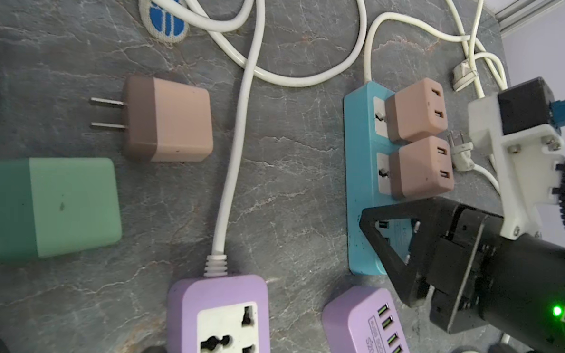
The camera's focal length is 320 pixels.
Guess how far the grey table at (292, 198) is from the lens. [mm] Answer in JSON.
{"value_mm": 253}

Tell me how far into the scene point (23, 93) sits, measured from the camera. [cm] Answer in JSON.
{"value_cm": 18.5}

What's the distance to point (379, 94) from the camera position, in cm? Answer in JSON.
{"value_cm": 28.3}

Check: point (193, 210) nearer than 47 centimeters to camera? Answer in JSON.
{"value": true}

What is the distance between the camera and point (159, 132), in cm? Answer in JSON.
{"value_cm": 18.7}

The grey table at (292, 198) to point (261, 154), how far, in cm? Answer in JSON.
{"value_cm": 4.0}

